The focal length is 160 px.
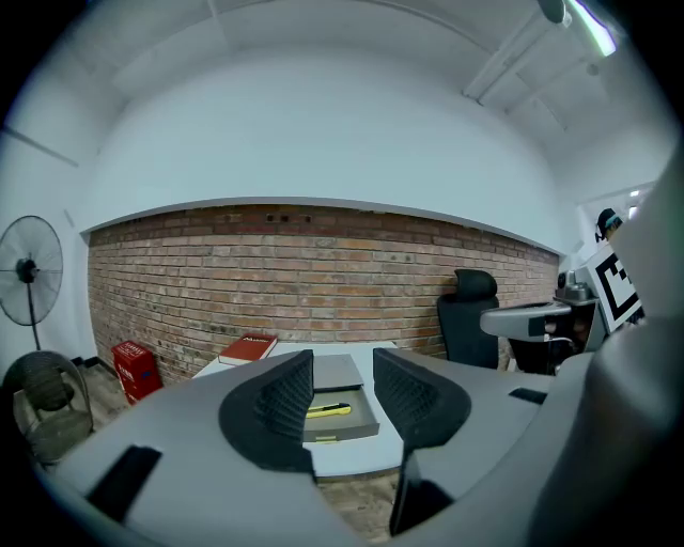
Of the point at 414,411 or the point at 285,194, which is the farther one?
the point at 285,194

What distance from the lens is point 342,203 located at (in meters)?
0.67

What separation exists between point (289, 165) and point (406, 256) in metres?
0.71

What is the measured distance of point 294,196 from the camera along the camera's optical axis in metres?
0.60

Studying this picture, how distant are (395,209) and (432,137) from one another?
21.32 inches

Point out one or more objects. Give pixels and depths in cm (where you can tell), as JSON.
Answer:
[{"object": "grey box", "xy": [344, 428]}, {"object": "utility knife", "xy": [328, 408], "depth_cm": 33.4}]

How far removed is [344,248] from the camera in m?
0.77

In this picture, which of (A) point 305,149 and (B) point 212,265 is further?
(B) point 212,265

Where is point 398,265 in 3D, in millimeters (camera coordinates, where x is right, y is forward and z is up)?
(281, 797, 39)

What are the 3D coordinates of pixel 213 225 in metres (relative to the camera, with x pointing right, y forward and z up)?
(-0.667, 0.684, 0.243)

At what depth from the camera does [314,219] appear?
0.75 meters

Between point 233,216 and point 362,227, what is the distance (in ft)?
2.15

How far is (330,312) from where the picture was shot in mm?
758

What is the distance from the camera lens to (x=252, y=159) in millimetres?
577

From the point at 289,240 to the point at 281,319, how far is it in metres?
0.38

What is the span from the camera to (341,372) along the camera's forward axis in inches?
17.70

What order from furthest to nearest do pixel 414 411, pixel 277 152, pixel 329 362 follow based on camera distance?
pixel 277 152 → pixel 329 362 → pixel 414 411

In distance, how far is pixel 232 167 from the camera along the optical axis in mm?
567
